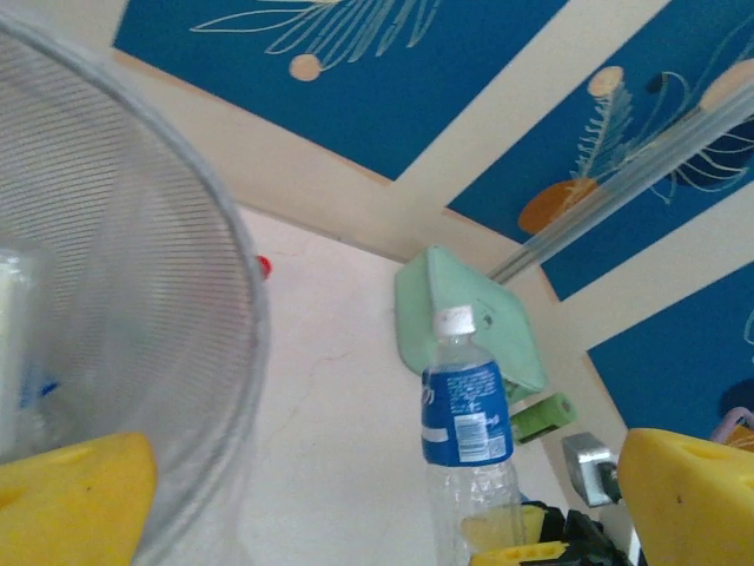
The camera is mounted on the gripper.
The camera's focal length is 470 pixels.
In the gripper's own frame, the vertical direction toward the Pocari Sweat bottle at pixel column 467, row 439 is down.
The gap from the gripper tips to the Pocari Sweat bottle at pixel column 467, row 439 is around 243 millimetres.
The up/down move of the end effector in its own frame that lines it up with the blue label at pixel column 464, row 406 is 143 millimetres down.
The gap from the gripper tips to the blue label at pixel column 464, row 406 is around 238 millimetres.
